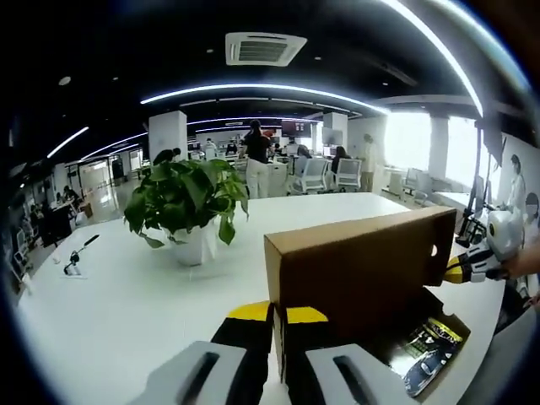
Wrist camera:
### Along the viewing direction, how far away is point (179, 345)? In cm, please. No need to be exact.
23 cm.

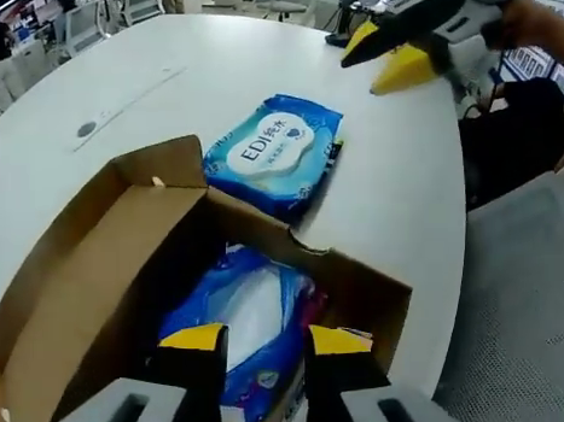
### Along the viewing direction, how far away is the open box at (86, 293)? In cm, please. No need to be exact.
13 cm.

